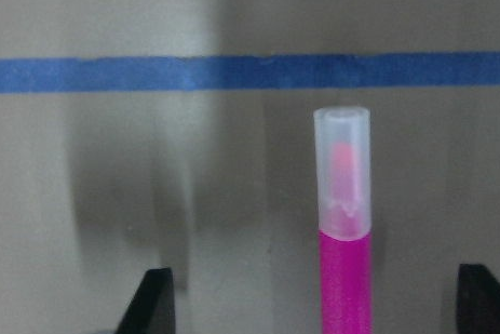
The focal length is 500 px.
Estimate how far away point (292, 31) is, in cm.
14.3
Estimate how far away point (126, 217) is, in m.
0.153
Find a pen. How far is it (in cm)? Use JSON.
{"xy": [341, 127], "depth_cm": 14.1}
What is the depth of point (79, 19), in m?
0.140
